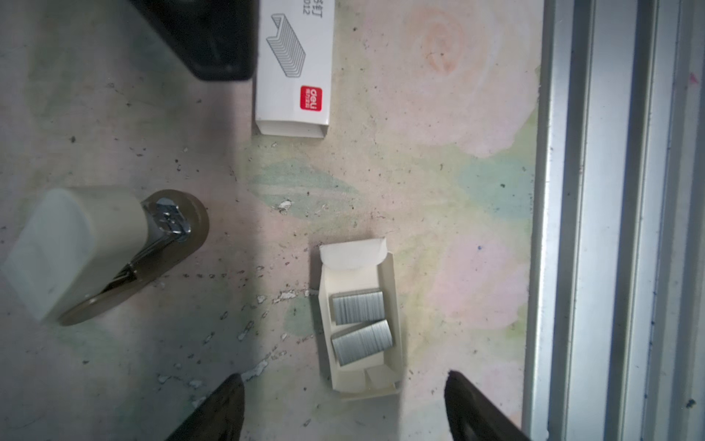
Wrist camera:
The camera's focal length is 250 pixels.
<question>To group a napkin with the stapler, which side of the photo, right or left, should it be placed on?</question>
<answer>Left</answer>
<question>First claim: the staples is closer to the camera than the stapler. Second claim: the stapler is closer to the camera than the staples. Which should be accepted, the second claim or the first claim?</question>
<answer>The second claim</answer>
<question>Is the strip of image to the left of the stapler narrower than the strip to its right?</question>
<answer>Yes</answer>
